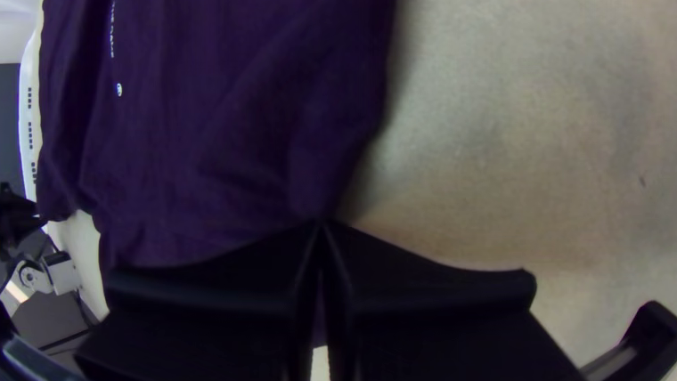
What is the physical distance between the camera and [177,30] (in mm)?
119

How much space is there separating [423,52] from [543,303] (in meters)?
0.097

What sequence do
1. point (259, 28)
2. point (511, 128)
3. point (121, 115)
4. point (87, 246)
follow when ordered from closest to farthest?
point (511, 128)
point (259, 28)
point (121, 115)
point (87, 246)

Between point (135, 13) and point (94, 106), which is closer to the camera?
point (135, 13)

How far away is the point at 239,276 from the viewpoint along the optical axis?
5.1 centimetres

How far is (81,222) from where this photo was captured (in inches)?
11.04

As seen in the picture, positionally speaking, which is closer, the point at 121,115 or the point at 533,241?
the point at 533,241

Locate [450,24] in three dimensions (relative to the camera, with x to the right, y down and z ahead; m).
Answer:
(0.035, -0.050, 0.080)

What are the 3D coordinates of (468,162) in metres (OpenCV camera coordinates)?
(0.040, -0.008, 0.089)

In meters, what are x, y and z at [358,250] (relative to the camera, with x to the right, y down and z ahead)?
(0.005, 0.014, 0.069)

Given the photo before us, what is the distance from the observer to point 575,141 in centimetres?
7.2

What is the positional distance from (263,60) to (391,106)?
0.159ft

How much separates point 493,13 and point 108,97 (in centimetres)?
23.4

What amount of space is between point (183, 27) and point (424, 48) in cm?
11.2

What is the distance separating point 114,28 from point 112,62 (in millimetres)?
26

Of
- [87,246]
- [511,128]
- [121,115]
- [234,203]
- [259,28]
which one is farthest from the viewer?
[87,246]

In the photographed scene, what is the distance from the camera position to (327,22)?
87mm

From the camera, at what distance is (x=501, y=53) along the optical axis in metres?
0.076

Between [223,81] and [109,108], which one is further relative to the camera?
[109,108]

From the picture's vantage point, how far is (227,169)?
0.120 metres

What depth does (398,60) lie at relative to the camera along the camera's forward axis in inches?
3.50

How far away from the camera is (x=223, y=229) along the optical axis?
0.134 meters

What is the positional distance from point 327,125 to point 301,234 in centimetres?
3.8
